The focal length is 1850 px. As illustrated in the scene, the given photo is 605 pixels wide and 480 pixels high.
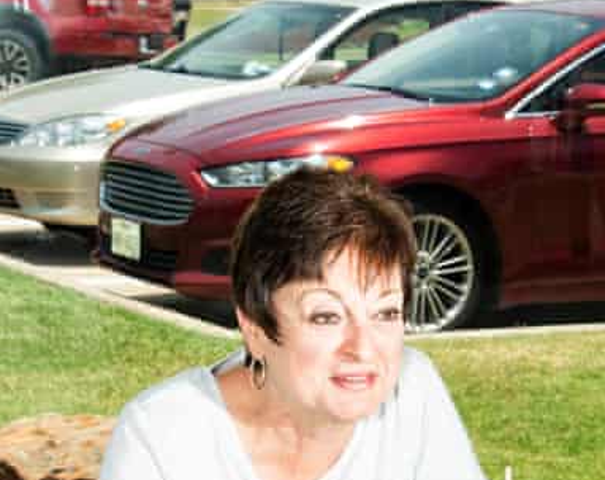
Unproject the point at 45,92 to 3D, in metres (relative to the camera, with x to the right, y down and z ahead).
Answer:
(-0.57, -0.33, 4.08)

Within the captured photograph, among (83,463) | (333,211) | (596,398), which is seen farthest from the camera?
(596,398)

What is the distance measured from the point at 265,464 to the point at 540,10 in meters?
2.49

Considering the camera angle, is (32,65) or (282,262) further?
(32,65)

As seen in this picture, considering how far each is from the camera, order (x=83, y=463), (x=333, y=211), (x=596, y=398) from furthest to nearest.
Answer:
(x=596, y=398) → (x=83, y=463) → (x=333, y=211)

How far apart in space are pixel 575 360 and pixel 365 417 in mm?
2400

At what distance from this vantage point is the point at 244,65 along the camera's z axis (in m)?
4.29

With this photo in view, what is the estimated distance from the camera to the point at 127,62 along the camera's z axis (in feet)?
13.6

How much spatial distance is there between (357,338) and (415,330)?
89.4 inches

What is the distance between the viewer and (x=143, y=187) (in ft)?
14.2

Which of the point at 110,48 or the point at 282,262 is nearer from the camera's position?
the point at 282,262

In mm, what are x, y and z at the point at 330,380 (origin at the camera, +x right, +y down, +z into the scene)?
(33, 169, 2210)

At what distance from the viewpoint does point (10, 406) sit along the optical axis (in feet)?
13.2

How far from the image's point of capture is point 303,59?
4364 millimetres

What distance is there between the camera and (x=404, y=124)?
14.6 ft

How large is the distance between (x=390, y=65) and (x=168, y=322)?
81cm

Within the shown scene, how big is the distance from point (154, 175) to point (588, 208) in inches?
41.6

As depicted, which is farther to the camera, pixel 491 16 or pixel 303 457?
pixel 491 16

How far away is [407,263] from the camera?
2.27 m

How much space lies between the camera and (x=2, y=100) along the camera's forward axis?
4.02 meters

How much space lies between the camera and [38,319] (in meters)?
4.09

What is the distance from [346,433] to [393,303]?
18 cm

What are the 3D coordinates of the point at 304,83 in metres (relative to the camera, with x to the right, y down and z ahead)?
(0.01, -0.37, 4.39)
